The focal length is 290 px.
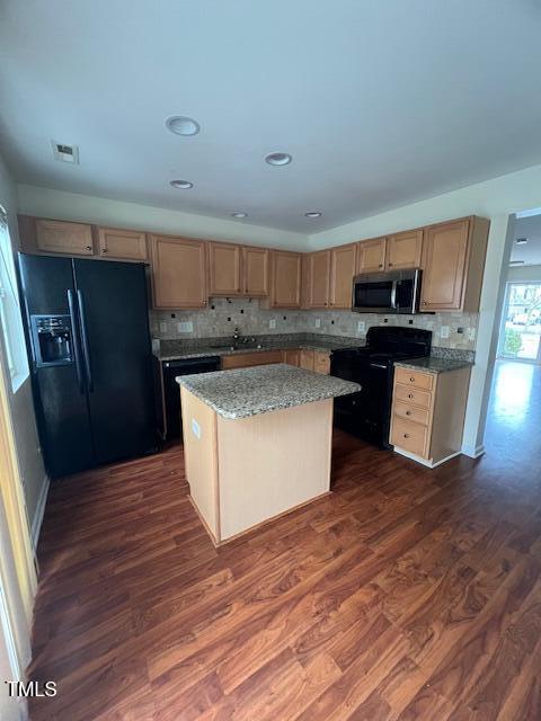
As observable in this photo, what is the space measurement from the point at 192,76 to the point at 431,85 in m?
1.18

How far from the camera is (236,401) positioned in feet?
5.14

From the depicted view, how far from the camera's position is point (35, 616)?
139 cm

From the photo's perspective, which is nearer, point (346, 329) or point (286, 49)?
point (286, 49)

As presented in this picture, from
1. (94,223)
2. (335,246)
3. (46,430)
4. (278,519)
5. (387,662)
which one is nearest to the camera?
(387,662)

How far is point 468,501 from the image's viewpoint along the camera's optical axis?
222 cm

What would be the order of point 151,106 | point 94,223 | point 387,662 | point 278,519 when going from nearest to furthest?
1. point 387,662
2. point 151,106
3. point 278,519
4. point 94,223

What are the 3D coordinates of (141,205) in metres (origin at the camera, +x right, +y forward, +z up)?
(-1.44, 3.25, 1.73)

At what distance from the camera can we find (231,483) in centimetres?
180

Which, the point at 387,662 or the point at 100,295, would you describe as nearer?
the point at 387,662

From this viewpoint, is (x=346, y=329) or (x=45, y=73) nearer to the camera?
(x=45, y=73)

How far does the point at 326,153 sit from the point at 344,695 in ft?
9.70

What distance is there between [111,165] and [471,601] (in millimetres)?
3658

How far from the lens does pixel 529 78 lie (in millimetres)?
1413

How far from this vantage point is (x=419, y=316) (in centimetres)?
323

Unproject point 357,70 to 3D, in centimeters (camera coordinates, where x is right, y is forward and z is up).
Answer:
(41, 137, 137)

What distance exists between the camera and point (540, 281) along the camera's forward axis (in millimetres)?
6914

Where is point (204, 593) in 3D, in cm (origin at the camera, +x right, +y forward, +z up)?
(-34, 152, -122)

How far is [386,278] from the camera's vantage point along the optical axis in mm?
3135

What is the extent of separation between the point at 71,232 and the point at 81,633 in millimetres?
2989

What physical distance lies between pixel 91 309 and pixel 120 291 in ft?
0.91

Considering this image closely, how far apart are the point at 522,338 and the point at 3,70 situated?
991 cm

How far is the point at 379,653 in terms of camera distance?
125 cm
